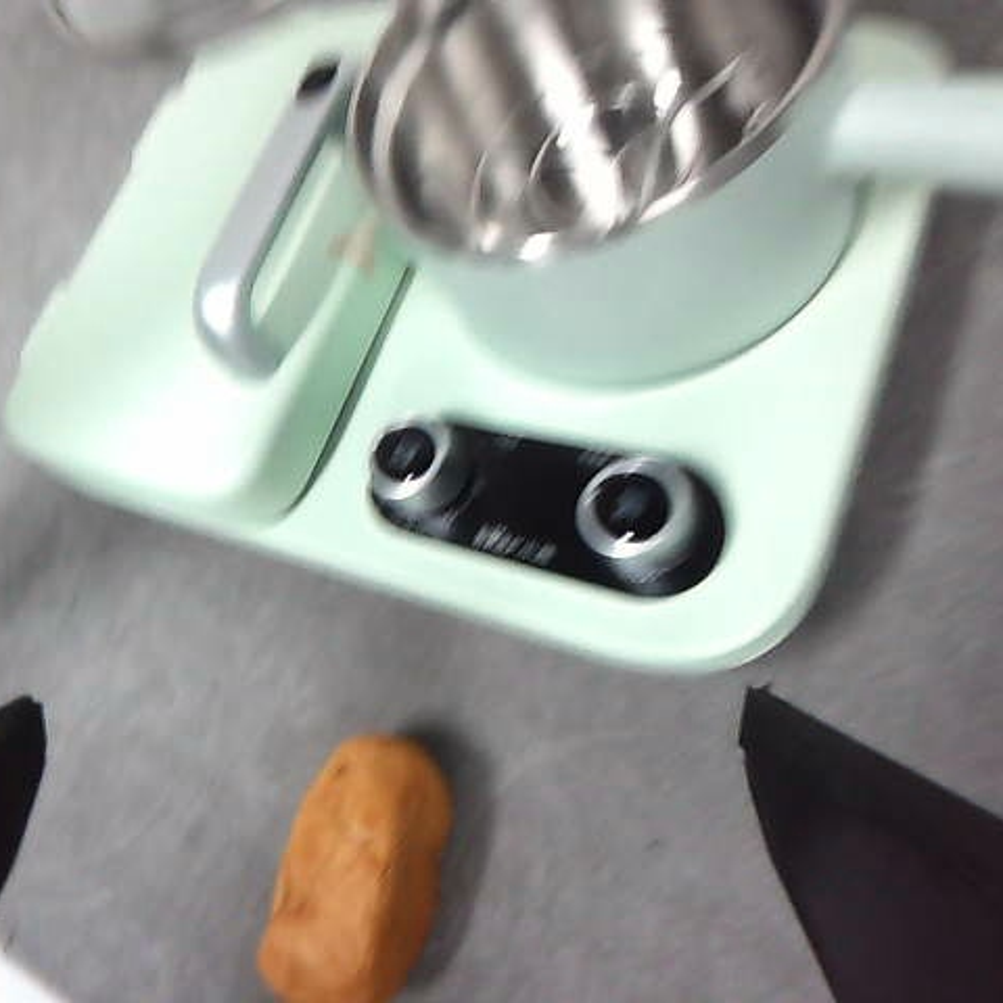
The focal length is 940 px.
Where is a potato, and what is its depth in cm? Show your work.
Position in the image: (358, 882)
Endpoints: (282, 855), (436, 893)
Apparent size = sqrt((436 - 282)**2 + (893 - 855)**2) = 159 px
True size ~ 5.6 cm
Distance = focal length * true size / apparent size = 940 * 5.6 / 159 = 33.1 cm
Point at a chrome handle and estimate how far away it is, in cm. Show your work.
Position in the image: (222, 304)
Endpoints: (228, 366), (300, 85)
Apparent size = sqrt((300 - 228)**2 + (366 - 85)**2) = 290 px
True size ~ 11.4 cm
Distance = focal length * true size / apparent size = 940 * 11.4 / 290 = 37.0 cm
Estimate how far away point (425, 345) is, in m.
0.377
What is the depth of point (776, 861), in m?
0.112
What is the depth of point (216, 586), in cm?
45.1
